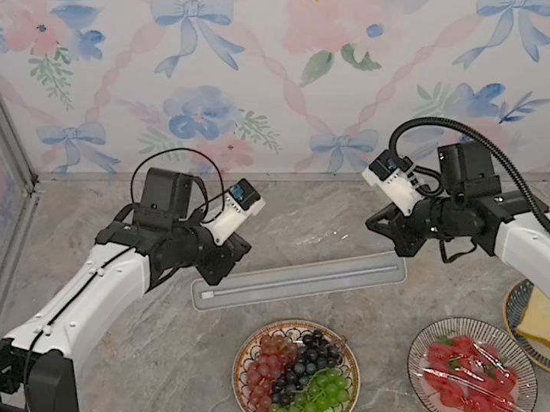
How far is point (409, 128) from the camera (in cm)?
69.4
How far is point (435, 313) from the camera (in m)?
1.03
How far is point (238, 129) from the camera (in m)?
1.18
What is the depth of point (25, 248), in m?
1.15
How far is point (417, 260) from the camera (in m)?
1.10
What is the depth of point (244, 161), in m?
1.24
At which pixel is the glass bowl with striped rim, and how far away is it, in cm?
(473, 358), 95.4 cm
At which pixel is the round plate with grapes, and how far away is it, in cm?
(290, 373), 90.4 cm
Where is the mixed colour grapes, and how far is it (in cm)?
(289, 373), 90.2 cm
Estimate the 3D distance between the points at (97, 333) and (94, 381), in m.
0.44
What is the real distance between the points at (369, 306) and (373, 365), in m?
0.12
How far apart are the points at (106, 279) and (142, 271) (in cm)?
4.9
